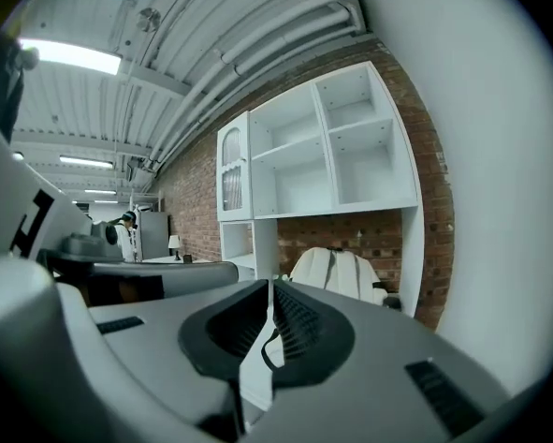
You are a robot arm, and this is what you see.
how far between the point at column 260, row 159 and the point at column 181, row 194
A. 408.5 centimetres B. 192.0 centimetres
B.
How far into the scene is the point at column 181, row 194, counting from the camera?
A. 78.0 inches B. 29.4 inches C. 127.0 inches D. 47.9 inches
A.
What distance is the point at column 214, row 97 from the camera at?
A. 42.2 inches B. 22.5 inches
A.
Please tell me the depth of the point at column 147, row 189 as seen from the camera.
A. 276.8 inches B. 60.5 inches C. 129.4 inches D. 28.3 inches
C.
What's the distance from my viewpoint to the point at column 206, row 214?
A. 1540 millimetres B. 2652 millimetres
A.
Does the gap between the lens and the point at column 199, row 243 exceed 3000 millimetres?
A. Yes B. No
B.
